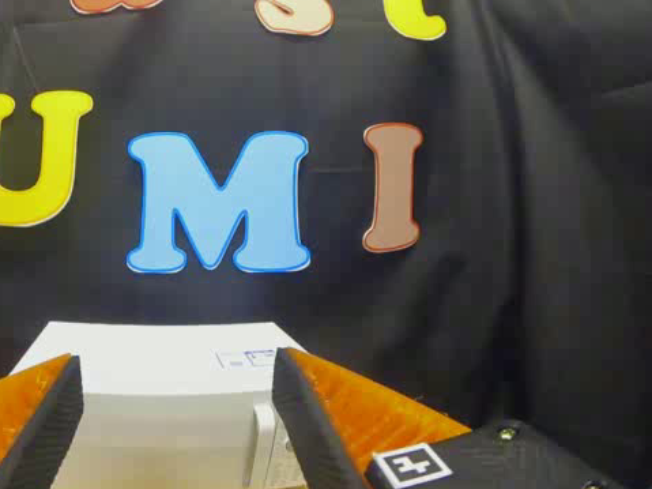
Query: How far away does the white microwave @ (166, 422) sit from the point where this was shot? Use centimetres. Return JSON.
Result: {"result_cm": 48.9}
Query: How much larger is the depth of pixel (542, 124) than that of pixel (135, 386)? Use centimetres. Return JSON.
Result: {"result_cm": 42.2}
Query: what's the real distance the white microwave @ (166, 422) to pixel (191, 281)
Use centimetres. Return JSON.
Result: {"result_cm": 38.2}
